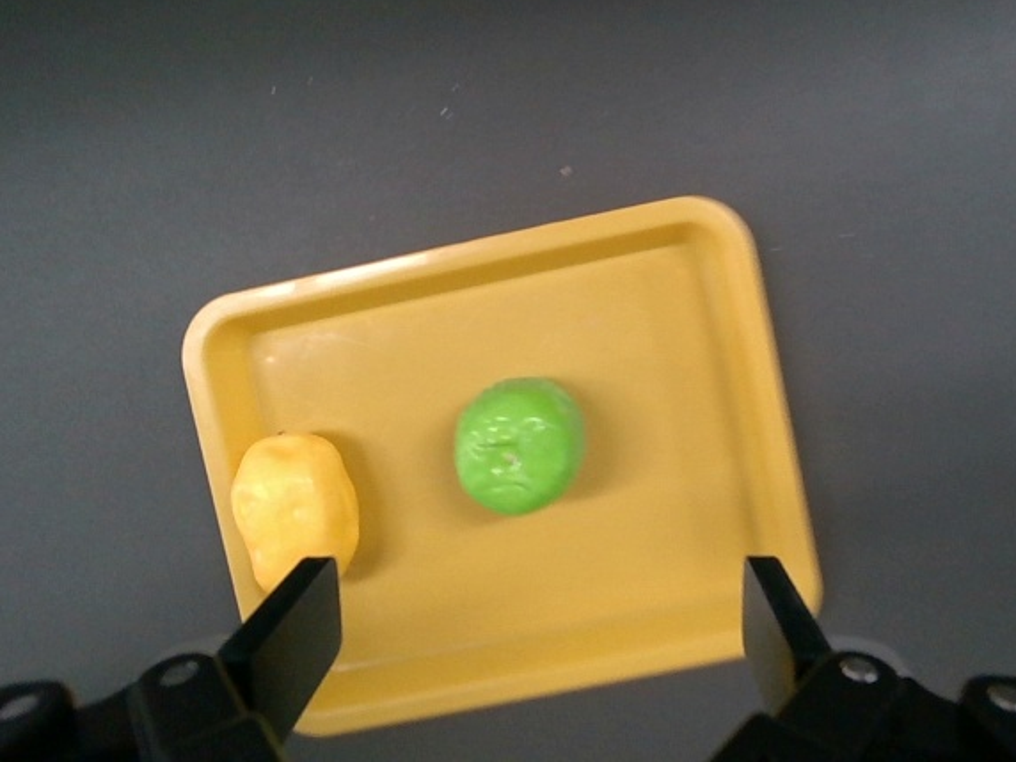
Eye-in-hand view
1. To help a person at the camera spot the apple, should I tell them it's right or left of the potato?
right
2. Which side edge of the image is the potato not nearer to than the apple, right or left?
right
